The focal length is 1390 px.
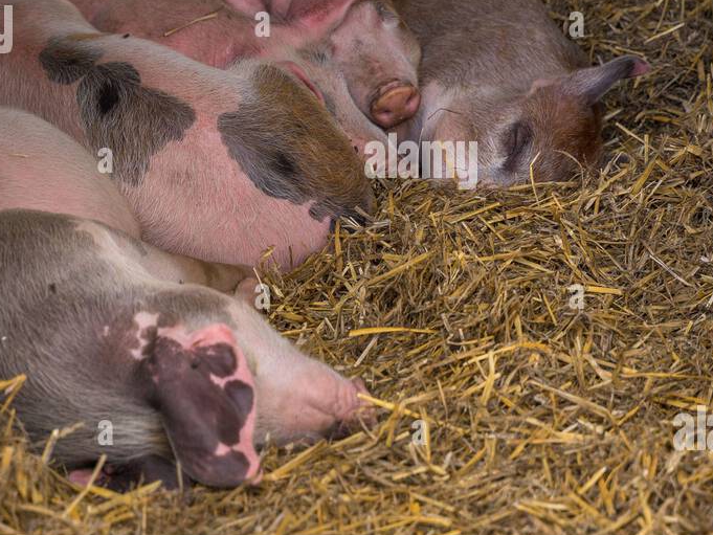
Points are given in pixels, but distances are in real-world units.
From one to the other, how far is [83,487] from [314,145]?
45.4 inches

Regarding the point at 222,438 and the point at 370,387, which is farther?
the point at 370,387

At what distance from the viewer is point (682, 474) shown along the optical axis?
269cm

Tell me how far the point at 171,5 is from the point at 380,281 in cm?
117

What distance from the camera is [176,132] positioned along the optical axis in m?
3.42

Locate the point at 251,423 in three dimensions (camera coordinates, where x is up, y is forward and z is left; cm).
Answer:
(-29, 264, 20)

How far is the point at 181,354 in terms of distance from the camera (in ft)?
8.79

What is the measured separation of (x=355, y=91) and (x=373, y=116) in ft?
0.30

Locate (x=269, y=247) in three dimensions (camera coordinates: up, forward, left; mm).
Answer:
(50, 3448, 214)

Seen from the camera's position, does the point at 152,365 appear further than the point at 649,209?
No

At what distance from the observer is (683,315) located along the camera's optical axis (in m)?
3.29

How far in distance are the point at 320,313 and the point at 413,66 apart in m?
1.19

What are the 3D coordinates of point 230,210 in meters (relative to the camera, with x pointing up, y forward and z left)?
(0.14, 3.42, 0.31)

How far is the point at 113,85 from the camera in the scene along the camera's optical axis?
11.4ft

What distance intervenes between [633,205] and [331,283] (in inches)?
34.7

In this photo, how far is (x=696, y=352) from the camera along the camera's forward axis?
3.12 meters

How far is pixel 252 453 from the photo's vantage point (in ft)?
8.62

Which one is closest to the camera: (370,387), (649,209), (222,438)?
(222,438)

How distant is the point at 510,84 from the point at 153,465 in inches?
76.9

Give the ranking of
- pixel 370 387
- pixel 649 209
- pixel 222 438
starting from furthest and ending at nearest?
1. pixel 649 209
2. pixel 370 387
3. pixel 222 438

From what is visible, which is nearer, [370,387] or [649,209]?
[370,387]

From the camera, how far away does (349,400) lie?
9.59 ft

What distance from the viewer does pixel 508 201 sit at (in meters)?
3.82
